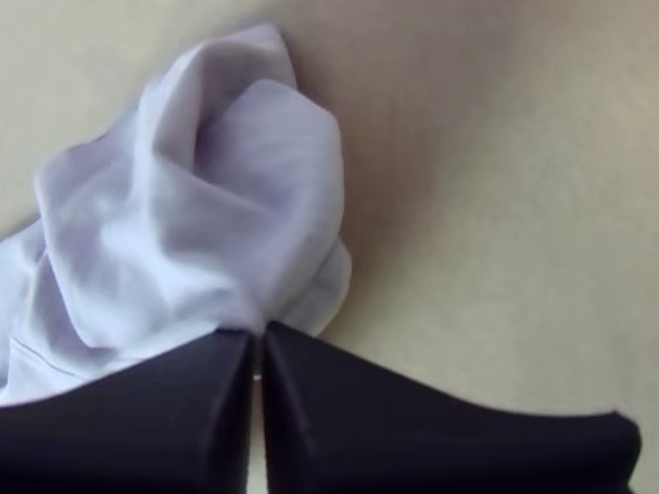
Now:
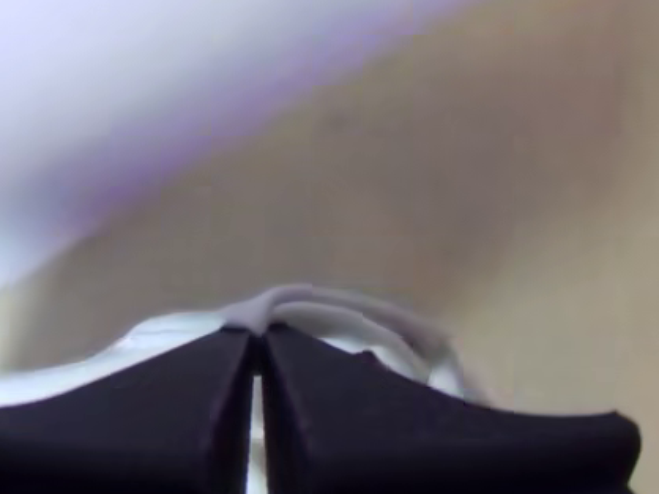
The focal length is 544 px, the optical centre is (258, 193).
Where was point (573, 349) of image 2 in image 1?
out of view
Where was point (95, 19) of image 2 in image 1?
out of view
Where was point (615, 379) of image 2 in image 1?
out of view
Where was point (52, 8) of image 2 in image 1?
out of view
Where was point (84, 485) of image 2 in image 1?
on the gripper
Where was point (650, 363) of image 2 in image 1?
out of view
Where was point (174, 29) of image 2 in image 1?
out of view
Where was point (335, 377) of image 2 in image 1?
on the gripper
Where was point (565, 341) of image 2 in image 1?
out of view
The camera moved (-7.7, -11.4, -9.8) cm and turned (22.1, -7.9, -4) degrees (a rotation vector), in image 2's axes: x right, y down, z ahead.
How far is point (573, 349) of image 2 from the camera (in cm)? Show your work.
Same point in image 1: out of view, so can't triangulate
Depth by eye ≈ 28.9 cm
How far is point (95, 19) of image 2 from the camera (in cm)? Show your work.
Same point in image 1: out of view, so can't triangulate
Depth by eye ≈ 41.6 cm
